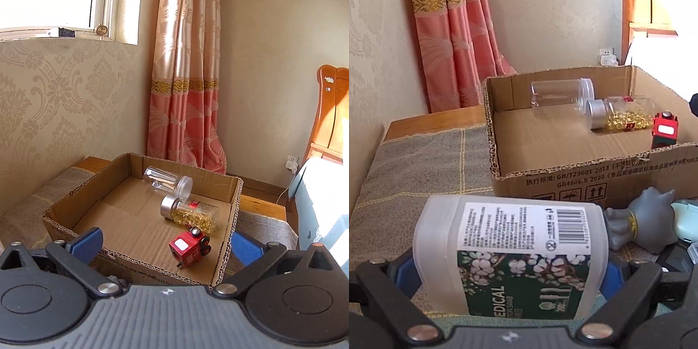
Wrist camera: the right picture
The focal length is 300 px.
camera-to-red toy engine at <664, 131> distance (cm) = 30.2
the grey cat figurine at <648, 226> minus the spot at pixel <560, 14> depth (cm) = -107.4
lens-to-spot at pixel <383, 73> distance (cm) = 51.2
